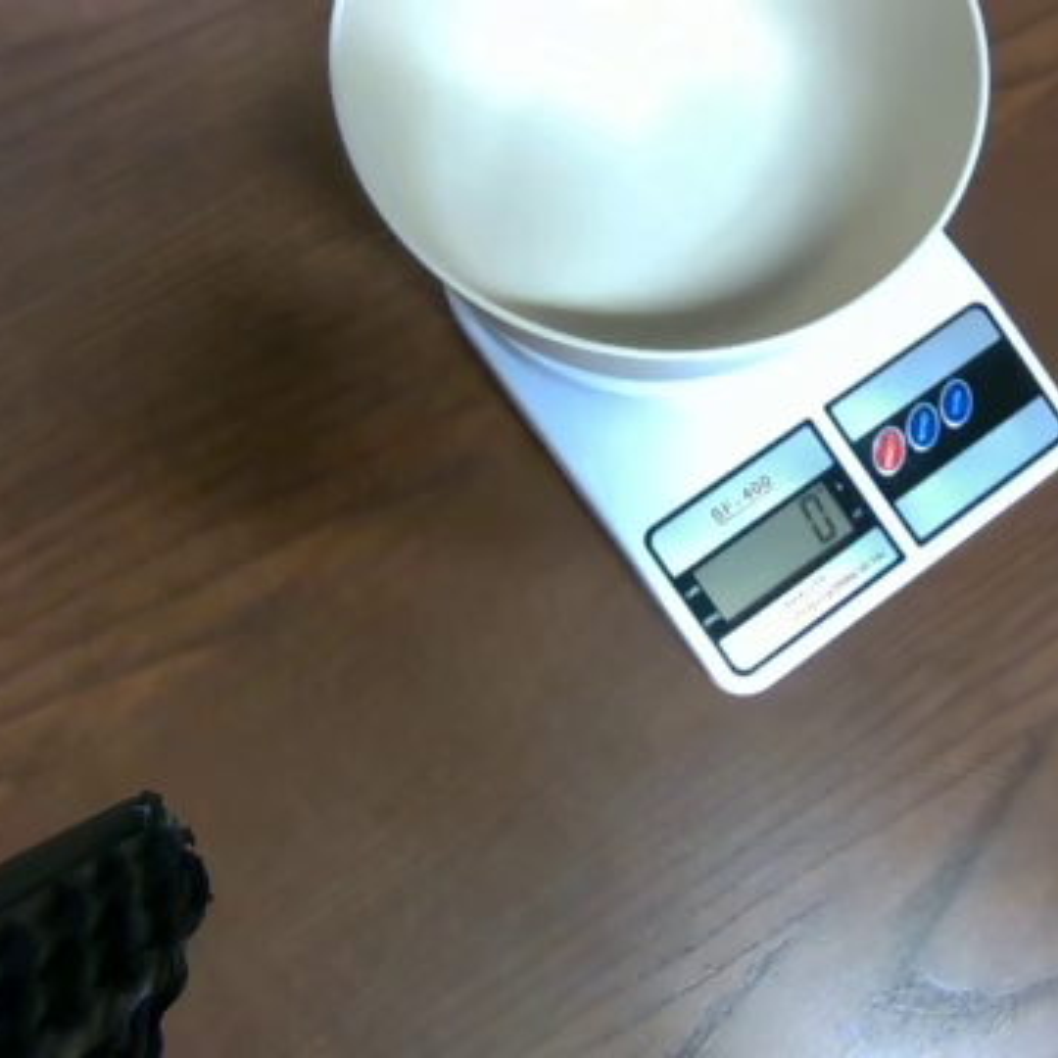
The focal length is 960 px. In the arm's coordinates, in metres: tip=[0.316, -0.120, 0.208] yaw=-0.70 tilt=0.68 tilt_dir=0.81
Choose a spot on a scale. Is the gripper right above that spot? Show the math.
Scale: at (786, 480)
Where the gripper would land: (605, 786)
Offset right in the picture ≈ 0.055 m
Offset up in the picture ≈ 0.096 m
Picture right, in the arm's axes = (cos(yaw), sin(yaw)) = (cos(-0.70), sin(-0.70)) = (0.765, -0.644)
Picture up, in the arm's axes = (-sin(yaw), cos(yaw)) = (0.644, 0.765)
Move = offset right × picture right + offset up × picture up = 0.055 × (0.765, -0.644) + 0.096 × (0.644, 0.765) = (0.104, 0.038) m
New position = tip + move = (0.316, -0.120) + (0.104, 0.038) = (0.420, -0.082) m
Length of the move = √(0.104² + 0.038²) = 0.111 m
Lined up (within 0.02 m)? 0.111 ≥ 0.02, so no
